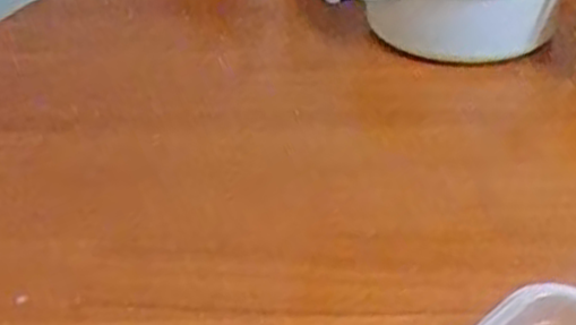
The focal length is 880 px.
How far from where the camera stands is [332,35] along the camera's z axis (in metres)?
0.68

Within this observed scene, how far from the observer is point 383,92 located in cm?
58.7

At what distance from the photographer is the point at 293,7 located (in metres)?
0.71

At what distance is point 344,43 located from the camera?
2.170ft

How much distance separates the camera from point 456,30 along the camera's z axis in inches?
23.74

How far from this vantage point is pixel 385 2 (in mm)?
608

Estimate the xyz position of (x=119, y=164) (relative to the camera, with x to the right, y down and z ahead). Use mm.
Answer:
(-99, 1, 524)

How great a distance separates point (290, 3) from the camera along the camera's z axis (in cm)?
71.7

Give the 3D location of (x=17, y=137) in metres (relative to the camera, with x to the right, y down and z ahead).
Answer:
(-0.168, -0.016, 0.555)

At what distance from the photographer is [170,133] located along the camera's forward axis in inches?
21.48

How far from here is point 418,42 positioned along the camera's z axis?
2.018 ft
